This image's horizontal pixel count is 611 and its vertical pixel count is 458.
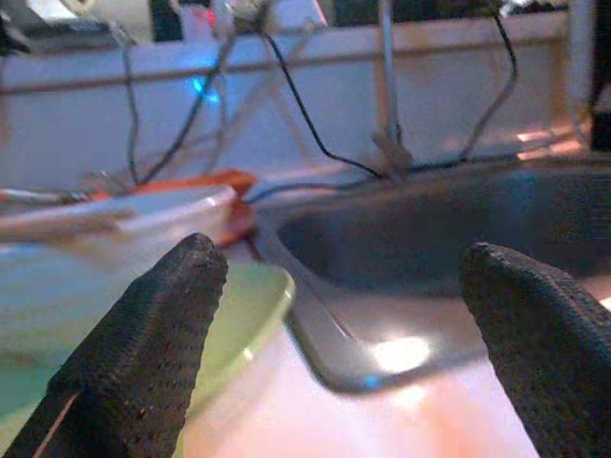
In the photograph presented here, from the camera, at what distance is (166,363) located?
0.069m

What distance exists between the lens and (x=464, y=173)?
0.611m

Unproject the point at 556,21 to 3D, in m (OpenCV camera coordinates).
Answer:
(0.410, -0.353, 0.638)

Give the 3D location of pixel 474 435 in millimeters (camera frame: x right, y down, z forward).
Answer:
(51, 63, 120)

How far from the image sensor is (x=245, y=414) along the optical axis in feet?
0.456

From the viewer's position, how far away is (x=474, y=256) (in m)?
0.096

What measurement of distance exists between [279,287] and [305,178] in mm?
402

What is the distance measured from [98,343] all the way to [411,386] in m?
0.117

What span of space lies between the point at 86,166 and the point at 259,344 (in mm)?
456

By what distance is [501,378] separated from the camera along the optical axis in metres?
0.085

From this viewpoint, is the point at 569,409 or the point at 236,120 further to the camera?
the point at 236,120

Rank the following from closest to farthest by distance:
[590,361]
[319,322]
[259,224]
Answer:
[590,361], [319,322], [259,224]

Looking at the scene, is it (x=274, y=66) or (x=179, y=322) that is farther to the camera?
(x=274, y=66)

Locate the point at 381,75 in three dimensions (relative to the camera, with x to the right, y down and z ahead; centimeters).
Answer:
(11.1, -24.3, 59.7)

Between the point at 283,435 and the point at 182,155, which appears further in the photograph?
the point at 182,155

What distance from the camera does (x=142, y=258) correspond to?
15.5 centimetres

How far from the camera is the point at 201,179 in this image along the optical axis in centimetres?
44.0

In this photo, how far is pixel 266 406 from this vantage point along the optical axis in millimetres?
142

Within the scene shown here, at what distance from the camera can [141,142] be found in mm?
516

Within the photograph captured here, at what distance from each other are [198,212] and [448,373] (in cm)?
12.5

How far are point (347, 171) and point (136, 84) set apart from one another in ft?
1.060

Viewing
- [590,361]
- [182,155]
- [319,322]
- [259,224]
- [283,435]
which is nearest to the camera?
[590,361]

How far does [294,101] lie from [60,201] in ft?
1.138
